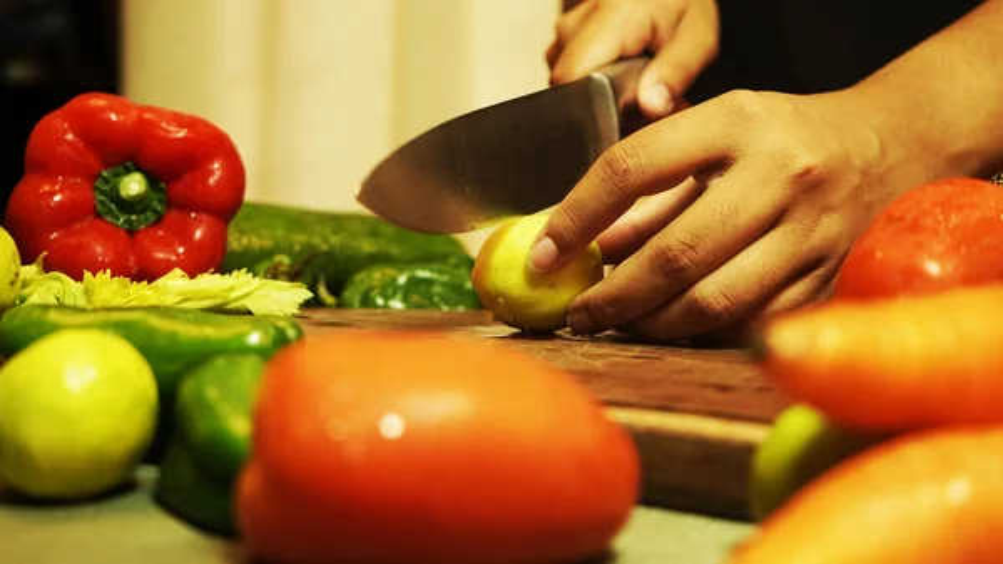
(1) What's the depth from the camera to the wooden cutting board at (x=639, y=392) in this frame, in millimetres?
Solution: 665 millimetres or so.
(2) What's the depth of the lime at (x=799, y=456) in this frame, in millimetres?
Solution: 535 millimetres or so.
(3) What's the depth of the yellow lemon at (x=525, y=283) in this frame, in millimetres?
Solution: 863 millimetres or so.
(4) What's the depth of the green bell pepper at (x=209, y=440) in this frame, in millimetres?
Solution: 580 millimetres or so.
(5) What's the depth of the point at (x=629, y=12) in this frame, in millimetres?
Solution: 1078 millimetres or so.
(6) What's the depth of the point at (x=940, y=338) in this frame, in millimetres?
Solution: 497 millimetres or so.
